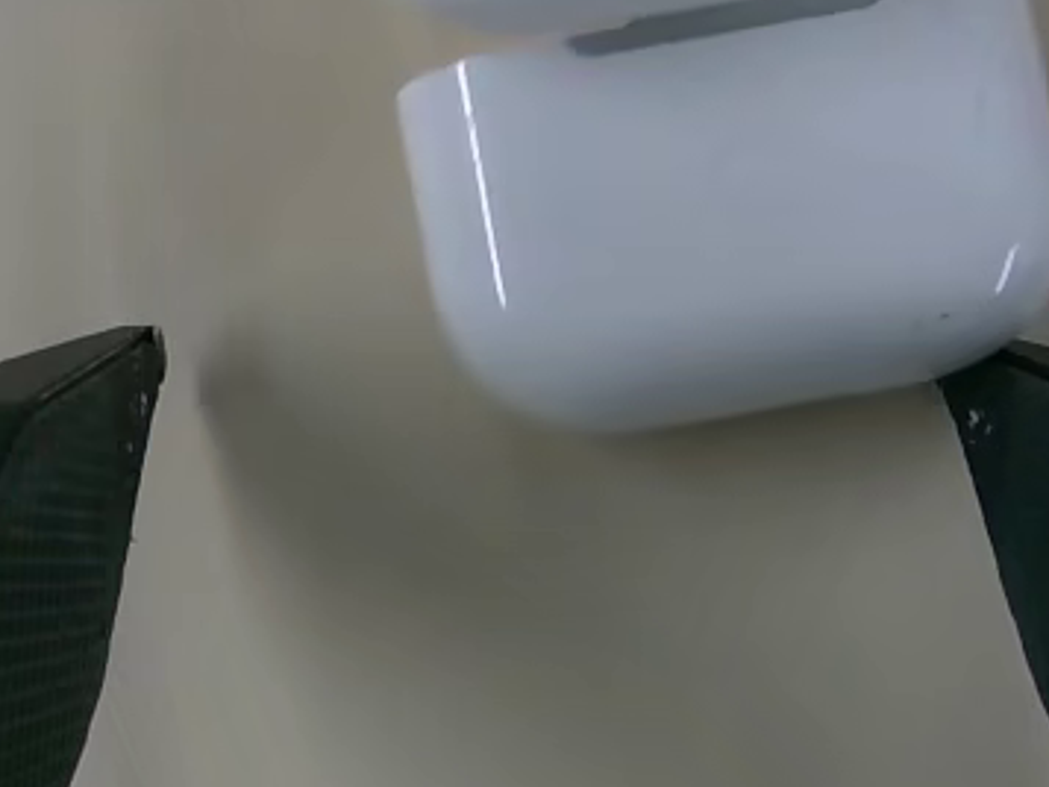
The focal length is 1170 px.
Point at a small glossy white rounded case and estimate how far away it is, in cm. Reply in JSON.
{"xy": [753, 198], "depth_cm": 8.5}
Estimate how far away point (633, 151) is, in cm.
8.6
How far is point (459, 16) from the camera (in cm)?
8.0
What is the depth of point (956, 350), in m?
0.087
